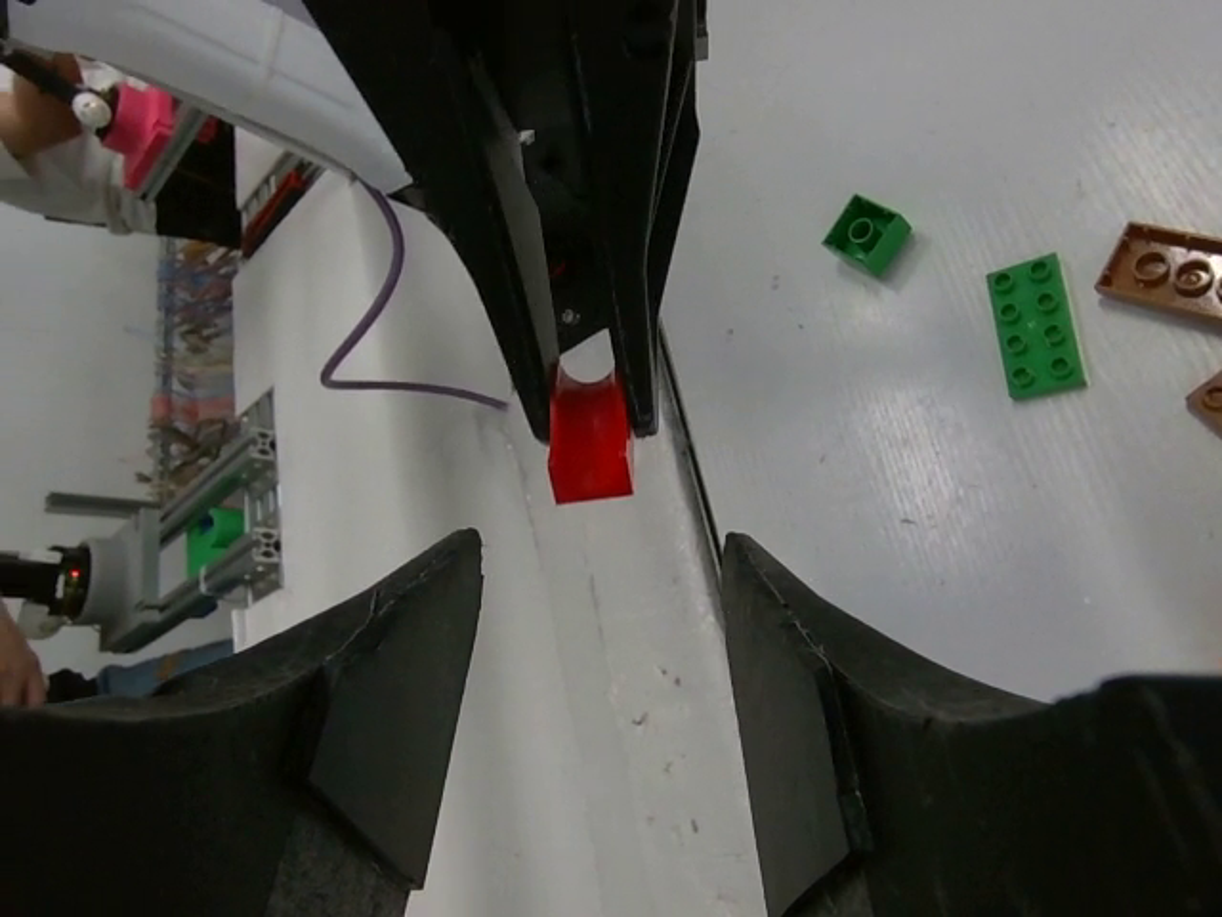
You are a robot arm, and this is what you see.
true width of the green brick - 4 cm
the tabletop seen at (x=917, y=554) depth from viewpoint - 38 cm
the green plate seen at (x=1035, y=325) major axis length - 7 cm
the brown plate seen at (x=1167, y=274) vs the green brick farther - The green brick
